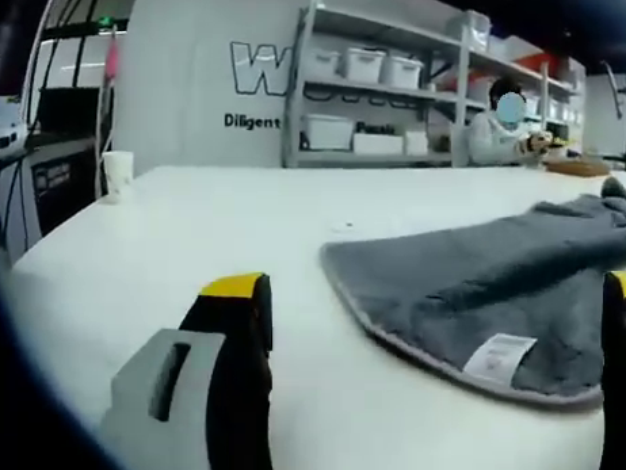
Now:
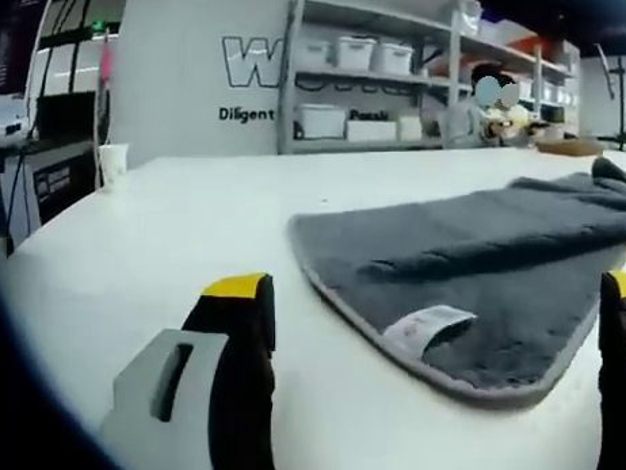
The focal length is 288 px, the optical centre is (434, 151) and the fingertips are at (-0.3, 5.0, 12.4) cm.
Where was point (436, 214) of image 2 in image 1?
[468, 242]
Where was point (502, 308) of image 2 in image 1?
[535, 328]
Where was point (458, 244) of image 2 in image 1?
[492, 270]
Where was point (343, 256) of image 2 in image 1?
[385, 289]
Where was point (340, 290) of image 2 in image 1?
[395, 329]
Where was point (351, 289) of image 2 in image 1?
[405, 327]
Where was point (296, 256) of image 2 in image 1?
[333, 288]
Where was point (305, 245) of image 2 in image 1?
[342, 277]
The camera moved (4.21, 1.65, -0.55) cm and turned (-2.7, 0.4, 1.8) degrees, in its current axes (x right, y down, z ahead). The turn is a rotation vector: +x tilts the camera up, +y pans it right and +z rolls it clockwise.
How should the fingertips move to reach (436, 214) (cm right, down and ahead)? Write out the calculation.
Match in image 1: (468, 242)
Lens distortion: small
With the camera's turn undone = (468, 242) rotated by (2.7, -0.4, -1.8) degrees = (468, 226)
Parallax in x = 468 - 436 = 32 px
Pixels from centre = 468 - 434 = 34 px
Depth = (focal length · move right - pixels from centre · move ahead) / parallax = (288 · 4.21 - 34 · (-0.55)) / 32 = (1212.48 - (-18.7)) / 32 = 1231.18 / 32 = 38.5 cm
Right of the camera ≈ 0.3 cm
Down from the camera ≈ 8.6 cm
Offset = (right, down, depth) - fingertips = (0.3, 8.6, 38.5) - (-0.3, 5.0, 12.4) = (0.6, 3.6, 26.1) cm
Between the fingers? no
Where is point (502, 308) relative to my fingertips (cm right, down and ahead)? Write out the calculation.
Match in image 1: (535, 328)
Lens distortion: too large to triangulate
Depth by eye ≈ 16.8 cm
Right of the camera ≈ 4.5 cm
Down from the camera ≈ 10.5 cm
Offset = (right, down, depth) - fingertips = (4.5, 10.5, 16.8) - (-0.3, 5.0, 12.4) = (4.8, 5.5, 4.4) cm
Between the fingers? no
